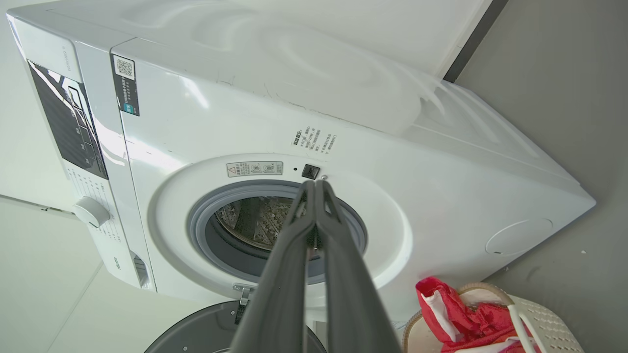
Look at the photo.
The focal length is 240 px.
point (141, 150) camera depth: 31.4 cm
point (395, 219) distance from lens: 41.9 cm
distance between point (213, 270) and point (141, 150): 34.9 cm
